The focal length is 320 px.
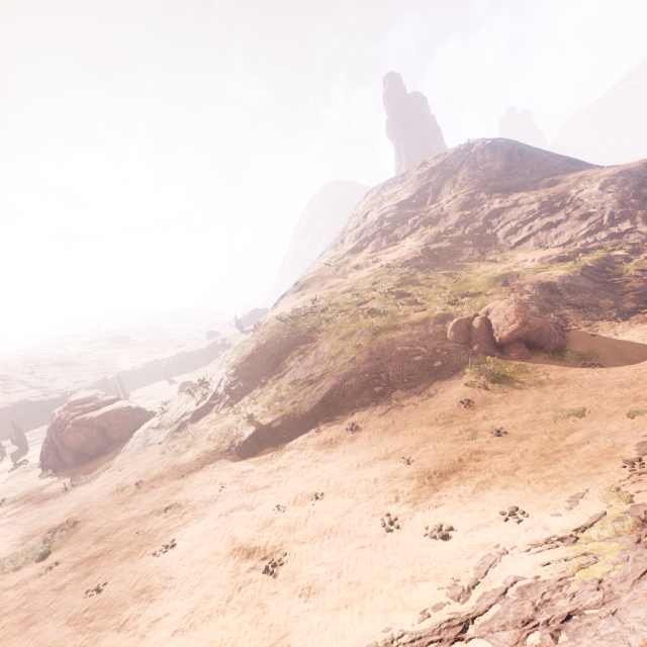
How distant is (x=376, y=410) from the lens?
16.6 metres

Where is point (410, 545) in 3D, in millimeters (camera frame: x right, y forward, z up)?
(2329, 8617, -5911)

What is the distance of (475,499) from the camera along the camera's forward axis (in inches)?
374

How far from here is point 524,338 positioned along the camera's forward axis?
56.6ft

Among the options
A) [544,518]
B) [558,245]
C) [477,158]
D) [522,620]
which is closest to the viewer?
[522,620]

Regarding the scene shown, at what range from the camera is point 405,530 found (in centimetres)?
924

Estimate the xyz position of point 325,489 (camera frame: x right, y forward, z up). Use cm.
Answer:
(6, 1234, -635)

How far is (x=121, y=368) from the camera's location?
73.6 metres

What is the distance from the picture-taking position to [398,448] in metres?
13.6

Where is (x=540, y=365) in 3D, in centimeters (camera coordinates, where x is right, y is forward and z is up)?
(1090, 1627, -211)

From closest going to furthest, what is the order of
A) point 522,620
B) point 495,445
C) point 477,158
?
point 522,620 → point 495,445 → point 477,158

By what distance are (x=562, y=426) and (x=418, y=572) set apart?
7909 mm

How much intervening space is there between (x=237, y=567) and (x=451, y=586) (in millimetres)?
6464

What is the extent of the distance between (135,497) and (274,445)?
7014 mm

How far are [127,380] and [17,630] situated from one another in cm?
6567

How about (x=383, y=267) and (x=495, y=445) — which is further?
(x=383, y=267)

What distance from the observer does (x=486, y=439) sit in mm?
12320

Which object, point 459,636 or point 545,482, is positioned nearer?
point 459,636

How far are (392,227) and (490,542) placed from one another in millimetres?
40664

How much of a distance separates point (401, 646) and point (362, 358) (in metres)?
14.3

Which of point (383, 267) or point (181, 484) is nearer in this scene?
point (181, 484)

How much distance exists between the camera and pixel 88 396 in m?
29.2

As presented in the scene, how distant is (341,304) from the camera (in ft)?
88.6
